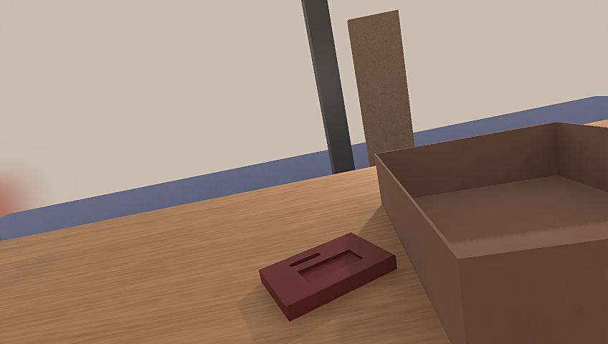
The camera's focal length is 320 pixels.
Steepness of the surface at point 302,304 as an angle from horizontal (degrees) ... 89
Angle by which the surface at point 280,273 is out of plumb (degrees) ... 90
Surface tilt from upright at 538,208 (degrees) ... 90
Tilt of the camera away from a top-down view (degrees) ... 78
